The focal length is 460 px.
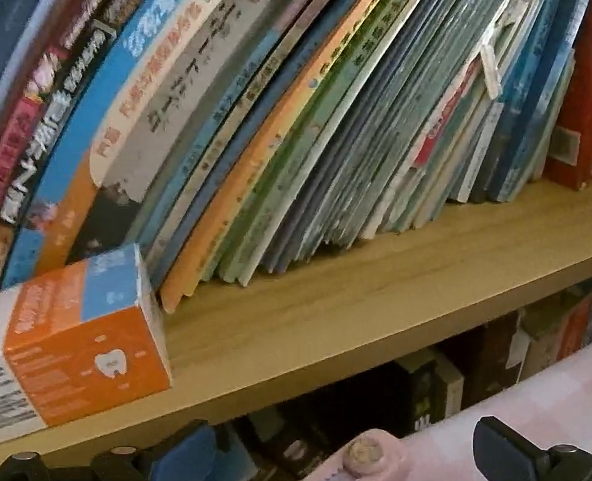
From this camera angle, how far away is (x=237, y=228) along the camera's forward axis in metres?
0.217

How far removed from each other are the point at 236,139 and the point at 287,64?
4.1 centimetres

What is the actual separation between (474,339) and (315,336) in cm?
18.6

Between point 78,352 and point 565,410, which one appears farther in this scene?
point 565,410

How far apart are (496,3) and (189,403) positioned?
0.819 ft

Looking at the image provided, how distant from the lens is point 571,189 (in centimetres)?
28.5

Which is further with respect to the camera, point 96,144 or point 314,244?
point 314,244

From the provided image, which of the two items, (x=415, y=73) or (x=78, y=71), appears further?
(x=415, y=73)

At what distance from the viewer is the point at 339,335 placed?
184 mm

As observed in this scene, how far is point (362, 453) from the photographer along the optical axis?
152 mm

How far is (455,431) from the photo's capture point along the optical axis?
0.172 meters

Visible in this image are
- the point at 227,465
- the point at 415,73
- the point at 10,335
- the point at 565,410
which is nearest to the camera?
the point at 10,335

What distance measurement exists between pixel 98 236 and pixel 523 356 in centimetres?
33.6

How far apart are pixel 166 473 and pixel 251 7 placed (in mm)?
192

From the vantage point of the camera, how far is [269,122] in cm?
19.6

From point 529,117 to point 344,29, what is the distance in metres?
0.148

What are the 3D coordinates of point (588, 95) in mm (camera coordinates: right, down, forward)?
(193, -108, 254)

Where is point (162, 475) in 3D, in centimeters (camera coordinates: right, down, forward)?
(-3.2, 5.2, 9.1)

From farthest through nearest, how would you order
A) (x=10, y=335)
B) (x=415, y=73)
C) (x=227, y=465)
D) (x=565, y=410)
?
(x=227, y=465) > (x=415, y=73) > (x=565, y=410) > (x=10, y=335)

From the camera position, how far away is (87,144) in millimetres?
177

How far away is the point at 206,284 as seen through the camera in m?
0.226

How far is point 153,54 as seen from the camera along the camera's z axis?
17.1cm

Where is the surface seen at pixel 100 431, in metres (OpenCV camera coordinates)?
(-0.076, 0.069, 0.151)
